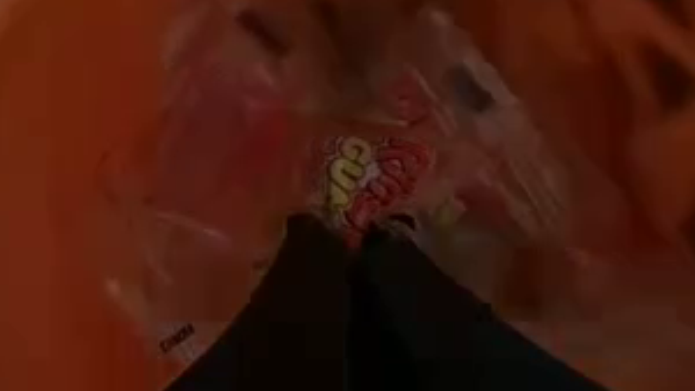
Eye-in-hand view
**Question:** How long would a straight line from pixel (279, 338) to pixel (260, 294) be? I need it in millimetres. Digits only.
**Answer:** 10

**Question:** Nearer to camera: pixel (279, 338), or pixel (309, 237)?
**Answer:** pixel (279, 338)

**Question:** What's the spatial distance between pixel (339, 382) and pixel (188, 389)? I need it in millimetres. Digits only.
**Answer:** 12

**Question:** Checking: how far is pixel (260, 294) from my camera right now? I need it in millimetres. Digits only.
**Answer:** 78

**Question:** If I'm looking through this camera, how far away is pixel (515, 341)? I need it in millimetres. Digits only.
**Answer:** 71

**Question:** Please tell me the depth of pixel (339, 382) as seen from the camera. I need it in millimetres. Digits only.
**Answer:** 63

